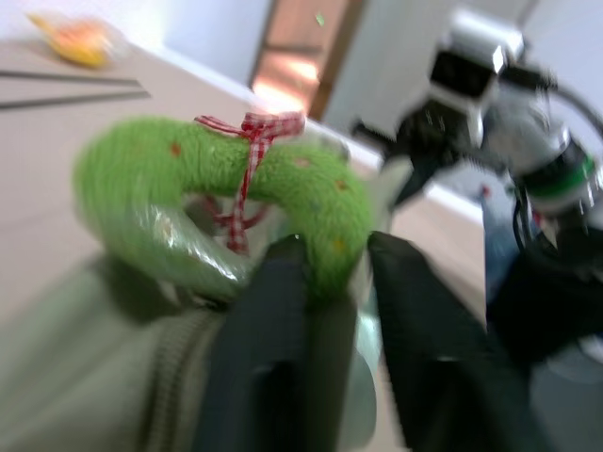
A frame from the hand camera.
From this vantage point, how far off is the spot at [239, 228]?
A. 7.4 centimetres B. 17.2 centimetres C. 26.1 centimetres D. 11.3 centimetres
D
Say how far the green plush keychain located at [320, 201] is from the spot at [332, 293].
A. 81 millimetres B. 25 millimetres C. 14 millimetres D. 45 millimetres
B
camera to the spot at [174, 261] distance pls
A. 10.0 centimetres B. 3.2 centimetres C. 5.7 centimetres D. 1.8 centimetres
A
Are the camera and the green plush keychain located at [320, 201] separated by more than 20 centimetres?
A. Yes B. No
B
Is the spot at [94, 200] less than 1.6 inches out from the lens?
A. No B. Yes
A
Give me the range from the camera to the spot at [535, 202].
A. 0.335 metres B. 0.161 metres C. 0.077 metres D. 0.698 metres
A
